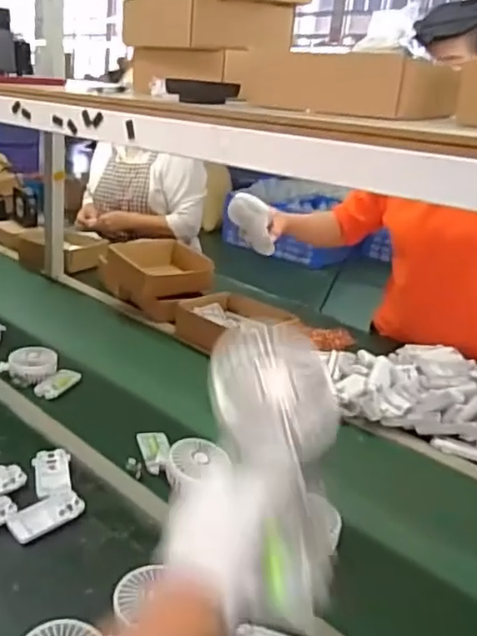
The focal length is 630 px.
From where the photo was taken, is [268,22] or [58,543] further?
[268,22]

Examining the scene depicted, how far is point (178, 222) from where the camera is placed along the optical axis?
204.7 cm

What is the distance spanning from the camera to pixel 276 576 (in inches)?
16.60

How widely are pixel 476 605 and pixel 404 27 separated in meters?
0.72

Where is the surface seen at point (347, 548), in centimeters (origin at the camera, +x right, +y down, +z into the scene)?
(12.7, 28.0, 81.1)

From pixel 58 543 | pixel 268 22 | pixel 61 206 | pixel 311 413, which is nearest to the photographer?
pixel 311 413

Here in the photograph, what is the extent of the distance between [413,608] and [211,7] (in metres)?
0.79

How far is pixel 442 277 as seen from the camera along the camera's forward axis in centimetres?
132.0

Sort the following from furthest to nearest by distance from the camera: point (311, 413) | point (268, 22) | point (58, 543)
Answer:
point (268, 22), point (58, 543), point (311, 413)

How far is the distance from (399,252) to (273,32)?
602mm

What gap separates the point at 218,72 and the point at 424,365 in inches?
26.53

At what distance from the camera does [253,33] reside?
91.4cm

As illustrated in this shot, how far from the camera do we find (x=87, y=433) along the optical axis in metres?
0.99

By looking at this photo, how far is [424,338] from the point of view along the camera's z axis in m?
1.42

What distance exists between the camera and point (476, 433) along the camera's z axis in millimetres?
1092

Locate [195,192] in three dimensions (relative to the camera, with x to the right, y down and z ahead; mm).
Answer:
(-150, -423, 2047)

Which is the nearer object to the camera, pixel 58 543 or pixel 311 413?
pixel 311 413

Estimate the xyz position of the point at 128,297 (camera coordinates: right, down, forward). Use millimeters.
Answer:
(-276, -56, 1522)

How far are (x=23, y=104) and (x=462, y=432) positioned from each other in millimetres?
871

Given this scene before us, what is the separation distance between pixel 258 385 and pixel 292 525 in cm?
9.6

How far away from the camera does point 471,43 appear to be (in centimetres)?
114.4

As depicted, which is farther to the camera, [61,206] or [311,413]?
[61,206]

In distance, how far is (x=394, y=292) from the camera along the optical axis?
1.45 meters
